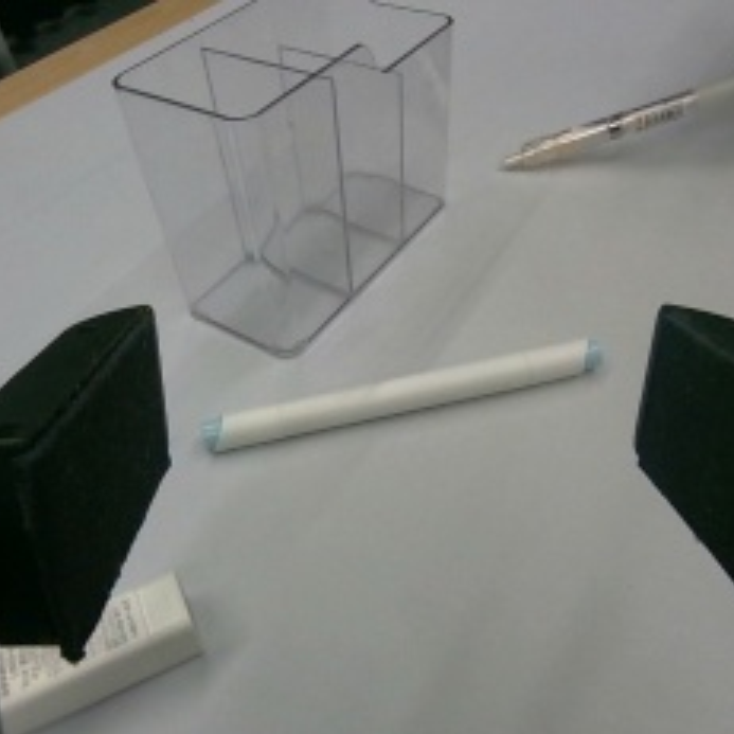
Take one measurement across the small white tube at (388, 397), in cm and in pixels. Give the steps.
True size ≈ 14.4 cm
Opposite edges: (206, 437), (598, 353)
Size in pixels = √((598 - 206)² + (437 - 353)²) = 401 px
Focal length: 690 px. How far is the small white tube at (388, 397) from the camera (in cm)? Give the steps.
Distance = focal length × true size / size in pixels = 690 × 14.4 / 401 = 24.8 cm
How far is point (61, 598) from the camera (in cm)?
7.7
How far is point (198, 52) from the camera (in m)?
0.248
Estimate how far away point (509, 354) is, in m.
0.269
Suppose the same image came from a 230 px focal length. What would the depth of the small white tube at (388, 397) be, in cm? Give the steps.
Distance = focal length × true size / size in pixels = 230 × 14.4 / 401 = 8.3 cm
